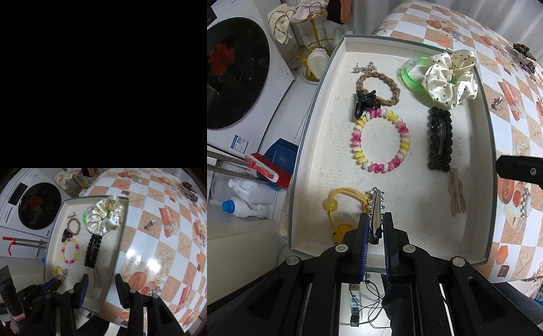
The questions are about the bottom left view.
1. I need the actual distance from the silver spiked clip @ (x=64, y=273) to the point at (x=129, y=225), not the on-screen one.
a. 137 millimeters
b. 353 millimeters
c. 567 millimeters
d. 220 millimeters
d
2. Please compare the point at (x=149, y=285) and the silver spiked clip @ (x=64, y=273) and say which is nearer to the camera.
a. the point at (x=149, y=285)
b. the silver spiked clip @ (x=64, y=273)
a
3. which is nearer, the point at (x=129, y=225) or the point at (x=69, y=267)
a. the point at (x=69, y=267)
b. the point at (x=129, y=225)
b
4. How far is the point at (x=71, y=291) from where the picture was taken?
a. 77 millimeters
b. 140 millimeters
a
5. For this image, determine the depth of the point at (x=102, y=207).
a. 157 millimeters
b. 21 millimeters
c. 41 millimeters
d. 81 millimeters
a
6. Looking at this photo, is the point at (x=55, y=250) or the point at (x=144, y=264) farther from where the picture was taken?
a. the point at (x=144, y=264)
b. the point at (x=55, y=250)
b
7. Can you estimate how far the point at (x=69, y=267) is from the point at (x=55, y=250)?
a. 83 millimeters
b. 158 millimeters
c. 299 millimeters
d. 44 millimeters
a
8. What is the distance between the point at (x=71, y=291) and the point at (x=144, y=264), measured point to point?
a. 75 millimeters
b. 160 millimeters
b
